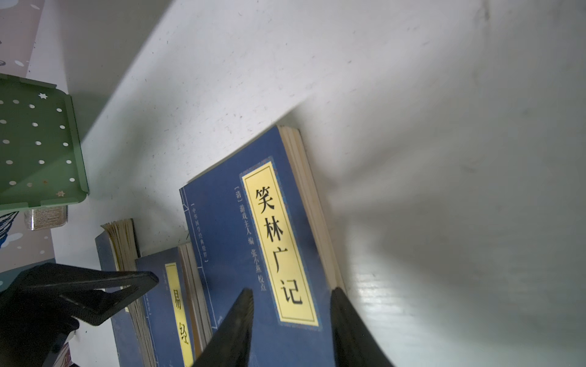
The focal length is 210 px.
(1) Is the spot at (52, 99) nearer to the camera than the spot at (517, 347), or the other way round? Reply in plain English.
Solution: Of the spot at (517, 347) and the spot at (52, 99), the lower depth value goes to the spot at (517, 347).
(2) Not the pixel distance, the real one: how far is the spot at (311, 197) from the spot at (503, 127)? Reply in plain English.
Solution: The straight-line distance between the spot at (311, 197) and the spot at (503, 127) is 8.8 centimeters.
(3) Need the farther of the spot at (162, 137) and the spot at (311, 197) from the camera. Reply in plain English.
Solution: As for the spot at (162, 137) and the spot at (311, 197), the farther away is the spot at (162, 137).
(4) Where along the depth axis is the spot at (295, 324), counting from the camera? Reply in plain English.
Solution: Along the camera's viewing axis, the spot at (295, 324) is 12.3 centimeters out.
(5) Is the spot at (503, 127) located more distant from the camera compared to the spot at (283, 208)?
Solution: No
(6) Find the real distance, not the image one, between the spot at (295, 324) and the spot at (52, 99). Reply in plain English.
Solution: The direct distance between the spot at (295, 324) and the spot at (52, 99) works out to 51.8 centimeters.
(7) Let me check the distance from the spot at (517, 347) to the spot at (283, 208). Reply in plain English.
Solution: As the crow flies, the spot at (517, 347) to the spot at (283, 208) is 11.6 centimeters.
